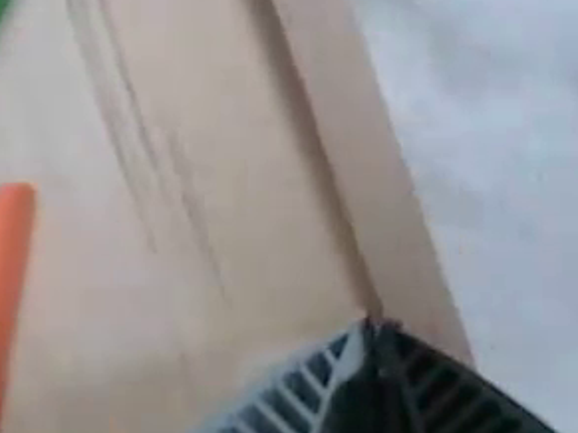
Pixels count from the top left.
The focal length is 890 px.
For this image, determine the depth of pixel (422,203). Report lengths in cm. 12.8 cm.
Depth of pixel (70,263) from the viewer, in cm? 13.4 cm.
Kindly provide the distance between pixel (70,263) and pixel (308,199). Report lengths in cm. 3.5 cm.
